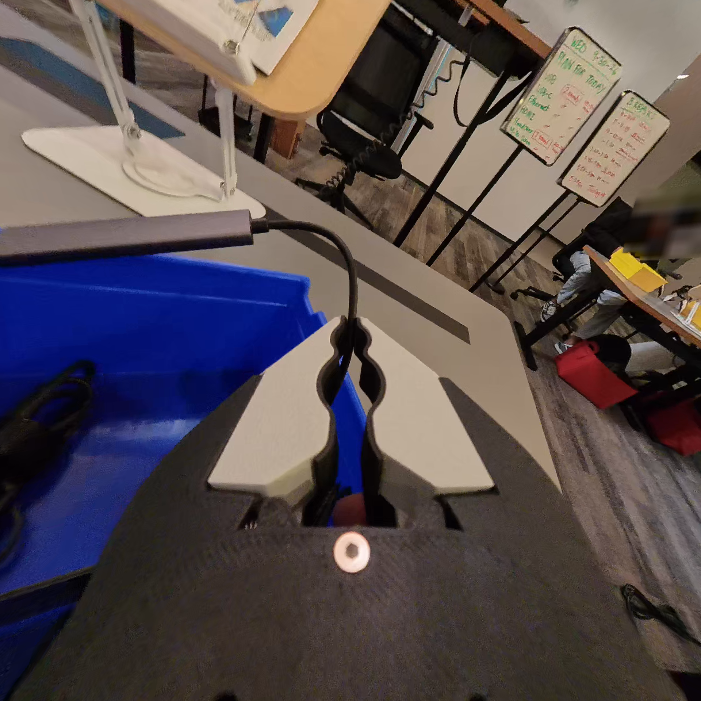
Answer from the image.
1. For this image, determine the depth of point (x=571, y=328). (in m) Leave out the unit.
2.99
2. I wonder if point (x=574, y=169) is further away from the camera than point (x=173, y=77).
No.
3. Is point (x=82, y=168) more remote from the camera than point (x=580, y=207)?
No.
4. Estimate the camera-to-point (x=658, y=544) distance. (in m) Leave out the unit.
1.52
